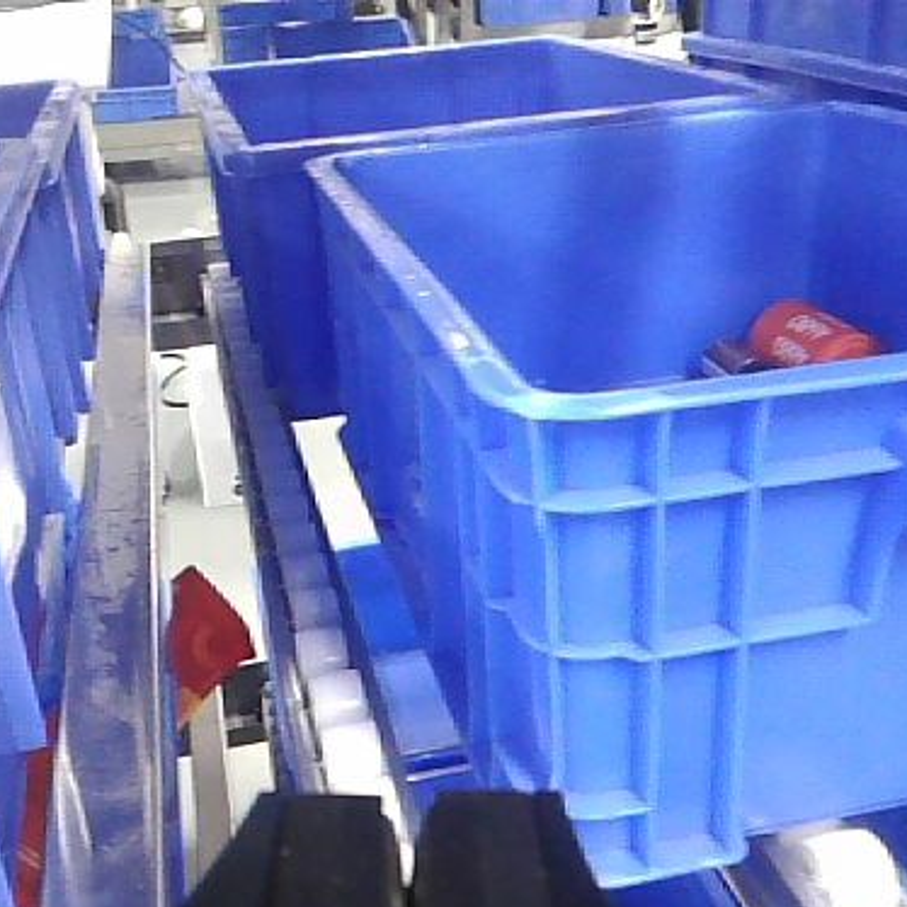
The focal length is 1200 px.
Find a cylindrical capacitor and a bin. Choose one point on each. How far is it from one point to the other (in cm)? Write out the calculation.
Cylindrical capacitor: at (794, 333), depth ≈ 68.1 cm
Bin: at (772, 600), depth ≈ 34.4 cm
Offset across the image ≈ 17.8 cm
Depth offset = 68.1 - 34.4 = 33.7 cm
Distance = √(offset across the image² + depth offset²) = √(17.8² + 33.7²) = 38.1 cm
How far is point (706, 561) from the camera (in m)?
0.33
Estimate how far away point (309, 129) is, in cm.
100.5
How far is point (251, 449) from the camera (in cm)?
71.2
